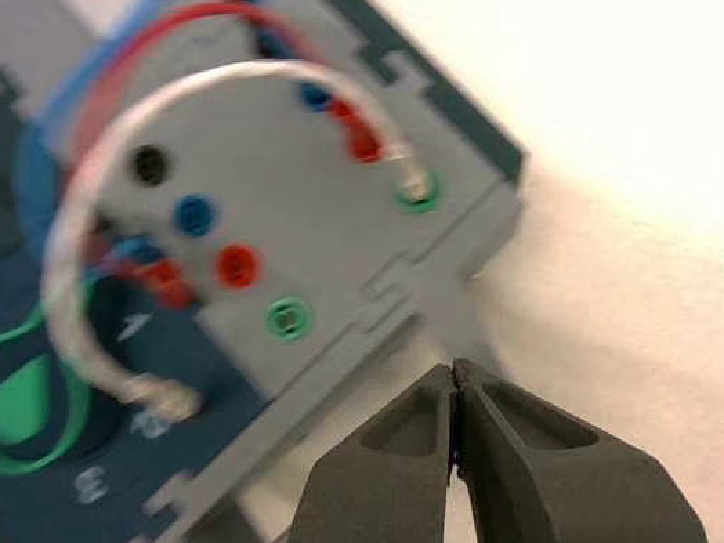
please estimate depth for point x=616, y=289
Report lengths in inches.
9.7 inches
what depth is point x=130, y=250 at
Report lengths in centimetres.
19.8 centimetres
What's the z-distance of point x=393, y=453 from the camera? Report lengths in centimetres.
8.7 centimetres
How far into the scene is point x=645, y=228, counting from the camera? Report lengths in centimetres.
24.5 centimetres
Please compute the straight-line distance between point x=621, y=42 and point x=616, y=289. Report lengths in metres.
0.111 metres
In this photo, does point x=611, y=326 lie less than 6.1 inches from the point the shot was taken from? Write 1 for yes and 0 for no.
0
